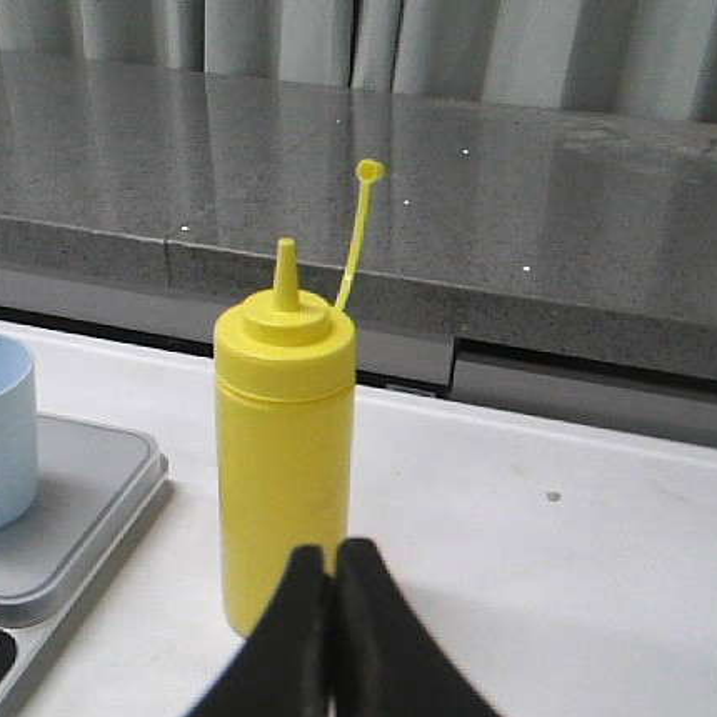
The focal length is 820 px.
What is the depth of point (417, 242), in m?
0.630
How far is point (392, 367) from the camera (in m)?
0.628
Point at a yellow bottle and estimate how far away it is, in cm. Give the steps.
Position in the image: (282, 342)
Endpoints: (217, 389), (352, 402)
Size in the image = √((352 − 217)² + (402 − 389)²) = 136 px
True size ≈ 5.8 cm
Depth = focal length × true size / size in the image = 820 × 5.8 / 136 = 35.0 cm
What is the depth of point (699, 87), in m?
1.028
